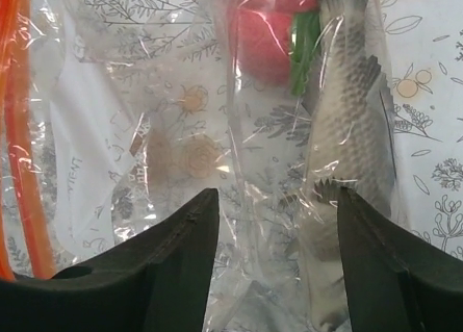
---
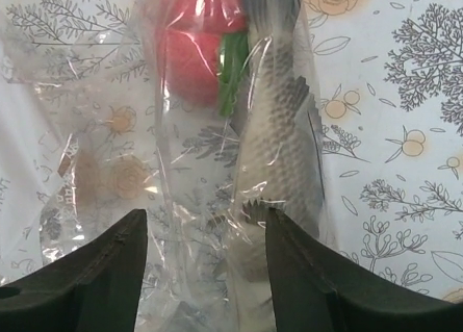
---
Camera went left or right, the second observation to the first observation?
Left
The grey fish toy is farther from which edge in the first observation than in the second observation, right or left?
Left
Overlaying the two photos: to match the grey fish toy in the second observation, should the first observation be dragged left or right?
Left
